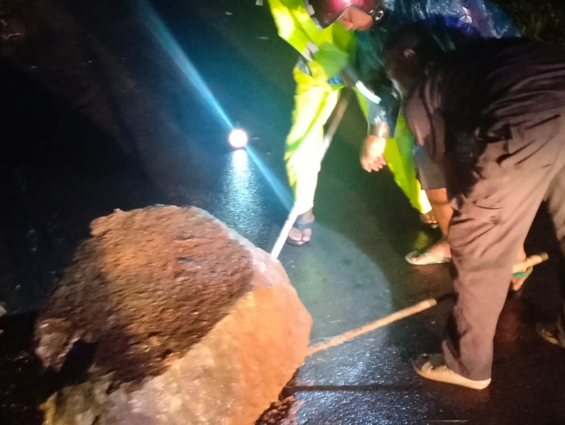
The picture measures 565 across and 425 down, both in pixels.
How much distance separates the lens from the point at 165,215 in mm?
3105

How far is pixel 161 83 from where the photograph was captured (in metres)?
5.73

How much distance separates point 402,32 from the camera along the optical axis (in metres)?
2.61

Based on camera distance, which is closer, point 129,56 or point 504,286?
point 504,286

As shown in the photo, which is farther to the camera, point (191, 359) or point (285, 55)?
point (285, 55)

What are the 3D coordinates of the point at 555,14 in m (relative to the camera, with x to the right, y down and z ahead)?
(2.60, -1.89, 6.45)

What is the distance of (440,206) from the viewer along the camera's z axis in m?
3.38

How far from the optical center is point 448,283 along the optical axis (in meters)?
3.59

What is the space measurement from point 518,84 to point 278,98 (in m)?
3.30

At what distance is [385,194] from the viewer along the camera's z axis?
4306 millimetres

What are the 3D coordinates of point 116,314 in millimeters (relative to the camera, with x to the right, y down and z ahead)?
(-644, 397, 2663)

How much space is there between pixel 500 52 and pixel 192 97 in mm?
3493

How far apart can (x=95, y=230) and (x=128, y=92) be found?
271 cm

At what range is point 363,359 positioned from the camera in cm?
313

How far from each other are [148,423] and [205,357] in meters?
0.30

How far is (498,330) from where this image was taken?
3303mm

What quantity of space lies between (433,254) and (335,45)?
51.1 inches

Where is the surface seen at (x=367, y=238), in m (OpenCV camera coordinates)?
(0.49, 0.15, 3.92)

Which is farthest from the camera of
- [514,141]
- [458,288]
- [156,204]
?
[156,204]

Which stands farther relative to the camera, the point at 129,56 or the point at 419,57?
the point at 129,56

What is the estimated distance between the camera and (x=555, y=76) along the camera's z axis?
235 centimetres

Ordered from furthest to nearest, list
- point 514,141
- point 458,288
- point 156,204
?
1. point 156,204
2. point 458,288
3. point 514,141

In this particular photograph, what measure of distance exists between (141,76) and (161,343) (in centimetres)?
377
